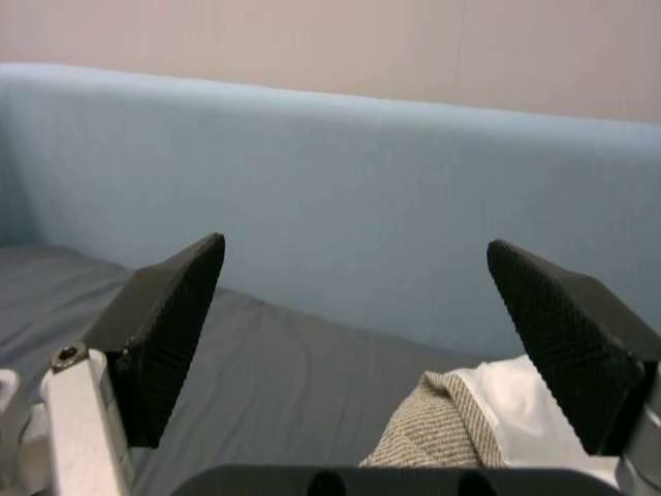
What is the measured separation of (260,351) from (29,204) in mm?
831

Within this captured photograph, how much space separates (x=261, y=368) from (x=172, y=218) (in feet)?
1.458

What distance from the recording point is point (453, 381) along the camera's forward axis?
0.408 metres

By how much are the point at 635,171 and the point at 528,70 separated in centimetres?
25.1

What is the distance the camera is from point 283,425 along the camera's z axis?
0.459 meters

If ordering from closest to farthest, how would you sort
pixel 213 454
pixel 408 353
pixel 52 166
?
pixel 213 454 < pixel 408 353 < pixel 52 166

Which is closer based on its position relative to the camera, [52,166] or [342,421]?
[342,421]

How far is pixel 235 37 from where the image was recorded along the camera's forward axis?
0.845 m

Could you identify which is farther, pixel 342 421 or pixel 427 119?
pixel 427 119

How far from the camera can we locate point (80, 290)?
68.4cm

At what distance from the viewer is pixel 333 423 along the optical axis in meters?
0.471

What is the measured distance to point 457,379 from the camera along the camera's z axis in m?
0.407

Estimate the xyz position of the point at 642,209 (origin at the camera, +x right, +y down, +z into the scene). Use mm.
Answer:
(569, -55, 602)

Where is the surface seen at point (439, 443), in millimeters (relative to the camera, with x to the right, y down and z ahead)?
(123, 159, 368)

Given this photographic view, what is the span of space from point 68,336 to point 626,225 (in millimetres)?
991

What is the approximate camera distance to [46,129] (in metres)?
0.876

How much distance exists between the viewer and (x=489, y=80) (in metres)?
0.743

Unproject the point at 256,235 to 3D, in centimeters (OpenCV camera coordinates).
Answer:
(-16.6, -2.6, 78.7)

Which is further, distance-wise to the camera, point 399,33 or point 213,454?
point 399,33

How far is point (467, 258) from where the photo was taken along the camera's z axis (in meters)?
0.684

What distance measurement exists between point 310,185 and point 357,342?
0.894ft

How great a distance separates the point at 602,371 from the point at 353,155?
0.650m

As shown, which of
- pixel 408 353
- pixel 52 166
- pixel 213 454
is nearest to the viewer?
pixel 213 454
